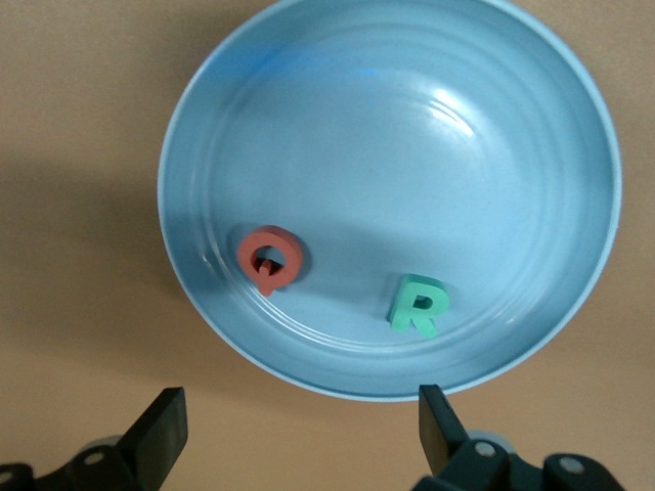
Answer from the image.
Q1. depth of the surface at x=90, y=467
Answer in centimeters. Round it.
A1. It's about 10 centimeters away.

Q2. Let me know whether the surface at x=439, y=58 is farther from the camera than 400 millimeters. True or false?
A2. False.

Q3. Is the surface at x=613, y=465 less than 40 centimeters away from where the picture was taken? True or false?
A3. True.

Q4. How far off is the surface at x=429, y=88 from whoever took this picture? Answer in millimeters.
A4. About 165 millimeters.

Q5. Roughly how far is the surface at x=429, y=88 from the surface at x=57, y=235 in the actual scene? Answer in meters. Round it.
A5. It's about 0.21 meters.

